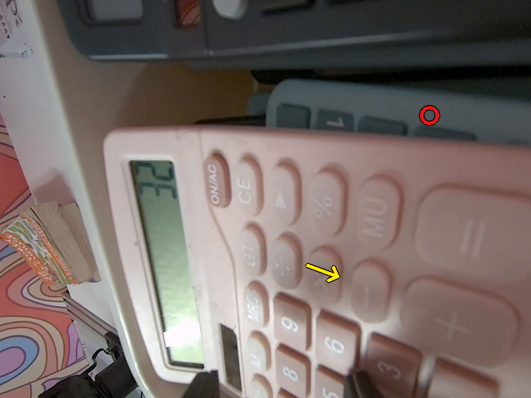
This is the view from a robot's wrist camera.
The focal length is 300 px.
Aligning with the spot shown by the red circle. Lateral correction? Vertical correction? right: 1.5 inches; up: 3.0 inches
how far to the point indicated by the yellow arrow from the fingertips 1.5 inches
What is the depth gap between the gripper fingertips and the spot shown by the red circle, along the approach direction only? 0.9 inches
